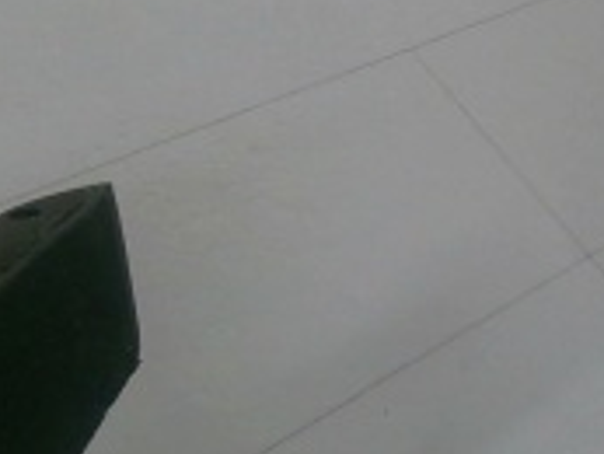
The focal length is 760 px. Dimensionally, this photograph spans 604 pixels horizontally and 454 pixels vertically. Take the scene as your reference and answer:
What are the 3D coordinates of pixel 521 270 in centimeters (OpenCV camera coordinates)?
(6.2, 1.2, 20.7)

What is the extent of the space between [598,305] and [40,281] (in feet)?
0.542

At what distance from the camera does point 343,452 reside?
0.581 feet

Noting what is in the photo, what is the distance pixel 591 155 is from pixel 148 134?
134 mm

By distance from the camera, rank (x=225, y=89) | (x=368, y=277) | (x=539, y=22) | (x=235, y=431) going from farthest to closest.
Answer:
(x=539, y=22)
(x=225, y=89)
(x=368, y=277)
(x=235, y=431)

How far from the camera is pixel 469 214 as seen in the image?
0.217 meters

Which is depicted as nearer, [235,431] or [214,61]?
[235,431]

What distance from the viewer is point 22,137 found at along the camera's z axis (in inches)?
8.87

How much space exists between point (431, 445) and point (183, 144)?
0.110 m

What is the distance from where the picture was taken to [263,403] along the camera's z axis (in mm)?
184

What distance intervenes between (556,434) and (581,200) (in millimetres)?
76

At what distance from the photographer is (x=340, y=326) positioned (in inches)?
7.72

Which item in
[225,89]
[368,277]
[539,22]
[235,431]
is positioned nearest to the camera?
[235,431]

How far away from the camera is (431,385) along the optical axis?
187 mm

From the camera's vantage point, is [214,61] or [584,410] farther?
[214,61]

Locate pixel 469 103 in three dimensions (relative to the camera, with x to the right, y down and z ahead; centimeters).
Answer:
(5.4, -4.0, 24.2)

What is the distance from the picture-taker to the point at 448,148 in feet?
0.757

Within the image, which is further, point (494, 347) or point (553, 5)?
point (553, 5)

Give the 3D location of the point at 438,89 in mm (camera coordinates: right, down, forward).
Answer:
(44, -44, 244)

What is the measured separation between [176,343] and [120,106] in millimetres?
78

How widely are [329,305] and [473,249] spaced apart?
4.5 centimetres

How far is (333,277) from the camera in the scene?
20.4cm

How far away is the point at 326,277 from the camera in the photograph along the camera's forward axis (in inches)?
8.03
